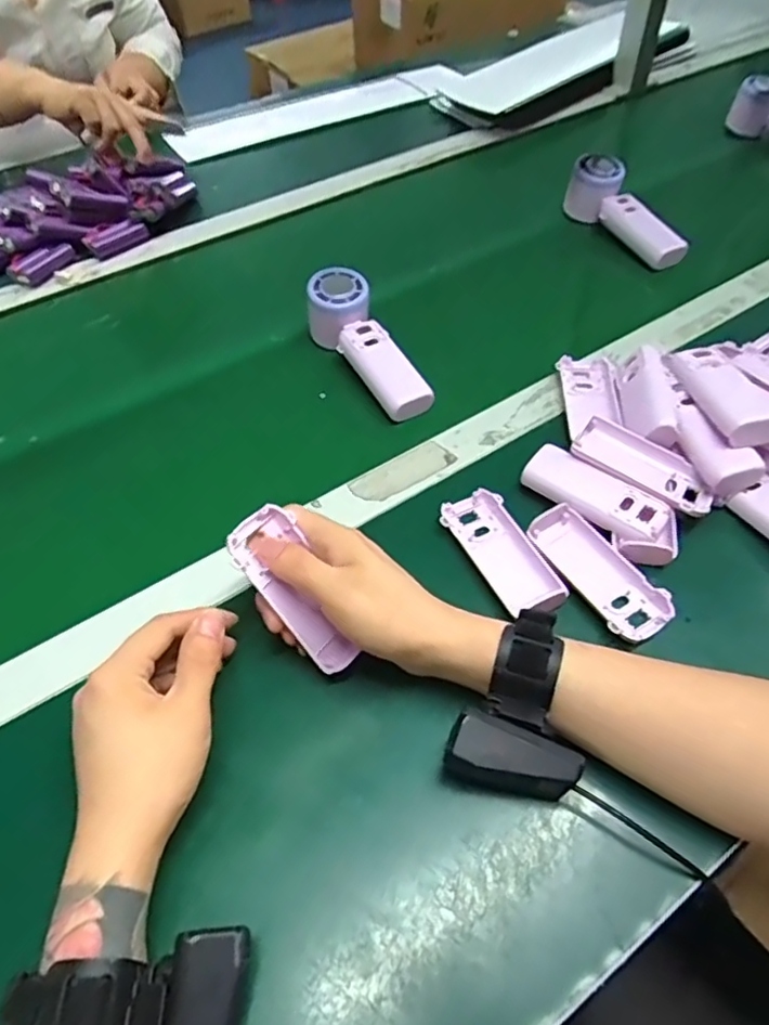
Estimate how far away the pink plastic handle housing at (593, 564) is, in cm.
46.3
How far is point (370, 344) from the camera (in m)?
0.581
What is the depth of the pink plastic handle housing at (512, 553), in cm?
47.4
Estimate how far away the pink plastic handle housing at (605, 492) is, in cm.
49.1
